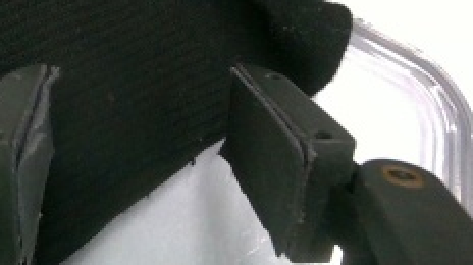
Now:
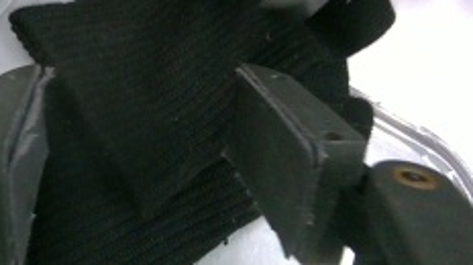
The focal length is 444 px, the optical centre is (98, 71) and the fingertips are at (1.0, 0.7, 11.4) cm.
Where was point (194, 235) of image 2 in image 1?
[157, 156]
